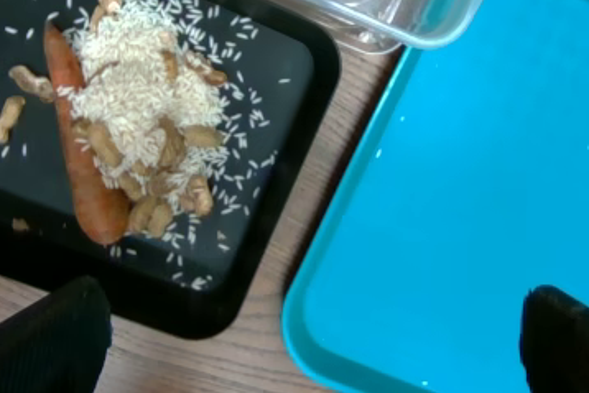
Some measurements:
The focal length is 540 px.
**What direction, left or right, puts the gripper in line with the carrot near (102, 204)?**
left

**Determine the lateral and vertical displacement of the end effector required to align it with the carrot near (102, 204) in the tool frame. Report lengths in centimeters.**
11.7 centimeters to the left and 9.9 centimeters down

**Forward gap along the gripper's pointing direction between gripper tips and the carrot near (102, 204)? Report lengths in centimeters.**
17.1 centimeters

